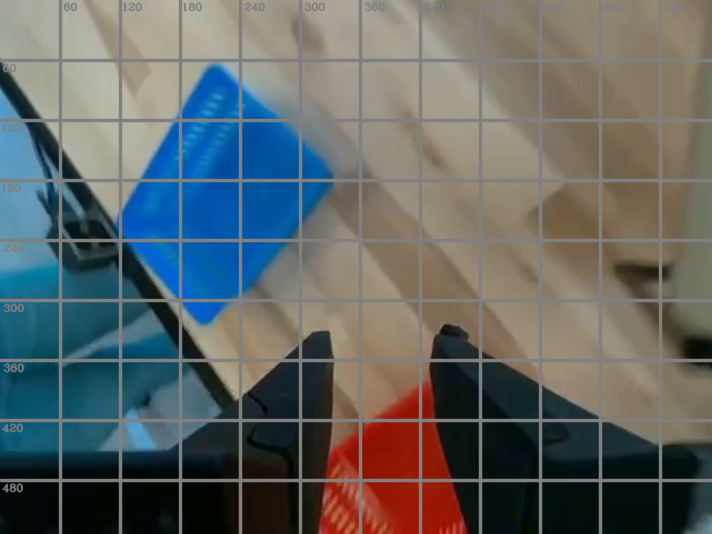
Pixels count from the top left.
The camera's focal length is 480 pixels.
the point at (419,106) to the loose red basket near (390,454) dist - 259 millimetres.
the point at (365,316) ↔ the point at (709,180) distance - 244 millimetres.
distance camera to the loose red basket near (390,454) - 373 millimetres.
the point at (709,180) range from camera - 158 millimetres.
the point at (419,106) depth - 330 millimetres.
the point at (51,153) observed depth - 462 millimetres.
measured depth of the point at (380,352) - 367 millimetres.
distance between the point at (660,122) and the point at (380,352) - 232 millimetres.
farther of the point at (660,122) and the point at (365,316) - The point at (365,316).
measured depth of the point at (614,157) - 293 millimetres.
